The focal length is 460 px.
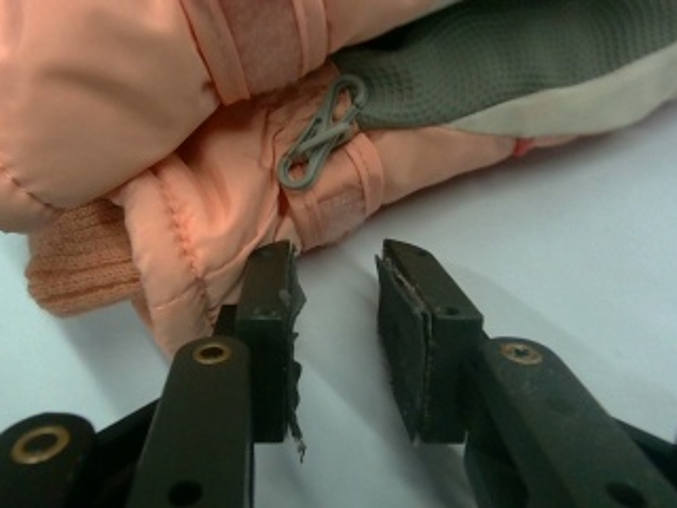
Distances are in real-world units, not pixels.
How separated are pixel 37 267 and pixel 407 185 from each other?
9.8 cm

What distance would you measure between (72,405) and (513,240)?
13.2 centimetres

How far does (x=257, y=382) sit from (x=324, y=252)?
0.069m

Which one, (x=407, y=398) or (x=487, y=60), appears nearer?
(x=407, y=398)

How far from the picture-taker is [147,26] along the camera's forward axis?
8.9 centimetres

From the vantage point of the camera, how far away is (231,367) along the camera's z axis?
0.066m

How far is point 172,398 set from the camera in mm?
59

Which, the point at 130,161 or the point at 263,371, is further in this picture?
the point at 130,161

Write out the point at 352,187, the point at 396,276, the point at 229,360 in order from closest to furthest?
1. the point at 229,360
2. the point at 396,276
3. the point at 352,187

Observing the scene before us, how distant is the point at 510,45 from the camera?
0.427ft

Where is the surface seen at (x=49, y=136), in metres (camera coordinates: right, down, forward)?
(-0.061, -0.025, 0.092)

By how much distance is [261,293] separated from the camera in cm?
8.1

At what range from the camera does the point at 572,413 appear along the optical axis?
2.36 inches

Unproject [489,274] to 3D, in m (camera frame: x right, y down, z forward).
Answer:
(0.041, 0.005, 0.129)

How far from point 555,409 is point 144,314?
10.9 centimetres

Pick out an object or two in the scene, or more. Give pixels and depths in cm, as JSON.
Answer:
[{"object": "glove", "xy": [62, 96], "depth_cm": 9.0}, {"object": "grey clip", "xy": [320, 132], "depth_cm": 11.8}]

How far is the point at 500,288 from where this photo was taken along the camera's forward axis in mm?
127

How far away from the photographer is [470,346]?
75 millimetres
